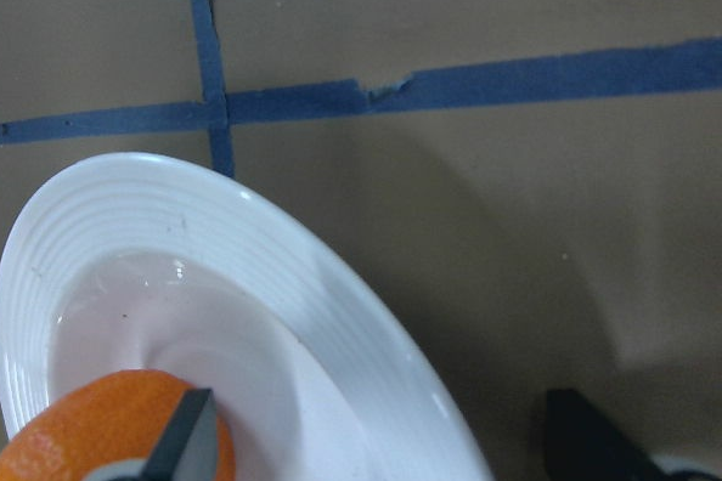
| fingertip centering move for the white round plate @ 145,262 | 3 inches to the left, then 1 inch up. |
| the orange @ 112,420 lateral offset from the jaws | 3 inches to the left. |
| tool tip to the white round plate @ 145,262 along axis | 1 inch. |
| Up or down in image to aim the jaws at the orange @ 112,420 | Down. |
